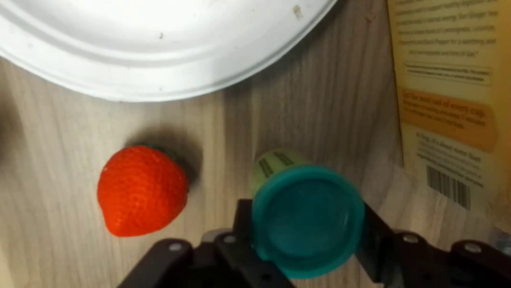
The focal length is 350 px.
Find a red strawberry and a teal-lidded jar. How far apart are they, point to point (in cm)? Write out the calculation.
Red strawberry: at (142, 191), depth ≈ 16.0 cm
Teal-lidded jar: at (312, 211), depth ≈ 15.0 cm
Offset across the image ≈ 7.7 cm
Depth offset = 16.0 - 15.0 = 1.0 cm
Straight-line distance = sqrt(offset across the image^2 + depth offset^2) = sqrt(7.7^2 + 1.0^2) = 7.8 cm
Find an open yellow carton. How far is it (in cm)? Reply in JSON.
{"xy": [449, 94], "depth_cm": 15.0}
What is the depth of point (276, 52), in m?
0.163
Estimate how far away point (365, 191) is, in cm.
21.7
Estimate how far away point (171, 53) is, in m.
0.166
